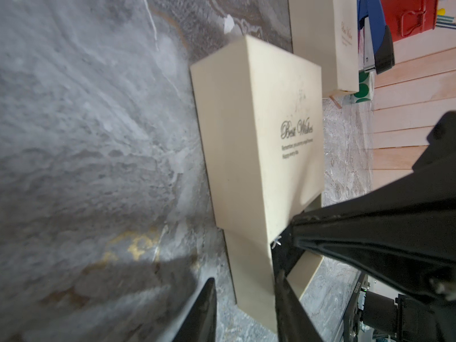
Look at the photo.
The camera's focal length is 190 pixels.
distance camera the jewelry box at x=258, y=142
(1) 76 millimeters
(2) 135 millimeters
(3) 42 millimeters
(1)
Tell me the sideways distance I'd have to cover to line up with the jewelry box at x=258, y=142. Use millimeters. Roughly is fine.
5 millimeters right
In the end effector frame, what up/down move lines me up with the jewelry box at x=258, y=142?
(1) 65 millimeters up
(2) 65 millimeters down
(1)
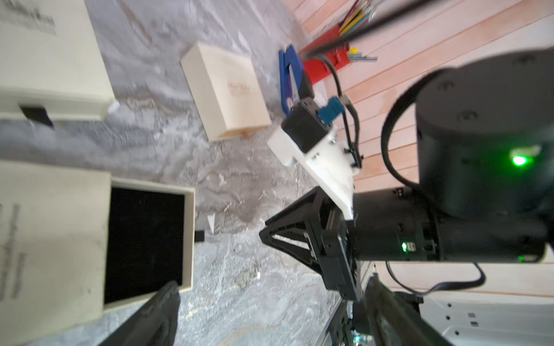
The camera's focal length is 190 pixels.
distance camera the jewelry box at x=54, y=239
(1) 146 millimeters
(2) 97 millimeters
(2)
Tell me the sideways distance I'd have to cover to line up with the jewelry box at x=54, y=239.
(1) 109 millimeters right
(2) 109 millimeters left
(2)
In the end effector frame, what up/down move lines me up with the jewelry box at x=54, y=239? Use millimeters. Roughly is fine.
18 millimeters up
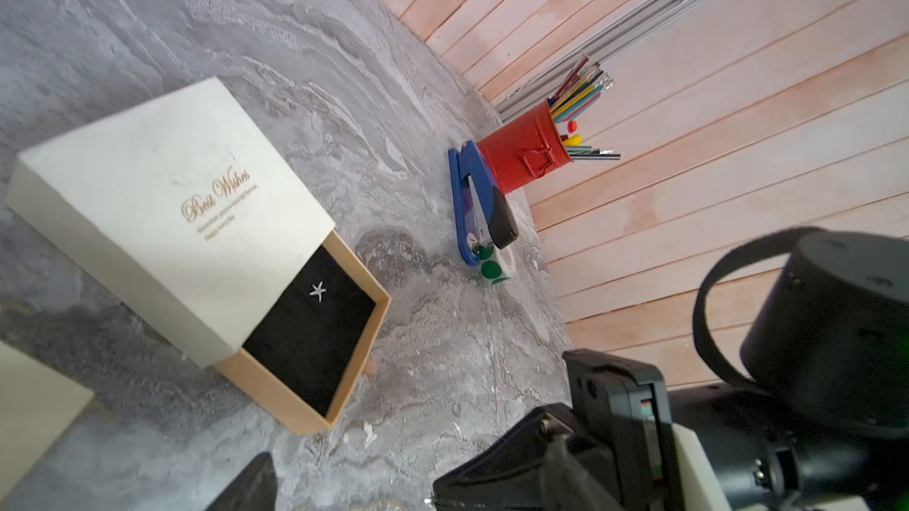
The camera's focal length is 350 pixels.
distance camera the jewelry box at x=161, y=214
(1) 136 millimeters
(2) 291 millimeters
(1)
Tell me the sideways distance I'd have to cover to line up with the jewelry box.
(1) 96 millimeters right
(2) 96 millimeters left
(2)
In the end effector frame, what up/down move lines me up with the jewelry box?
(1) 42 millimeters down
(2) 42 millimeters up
(2)
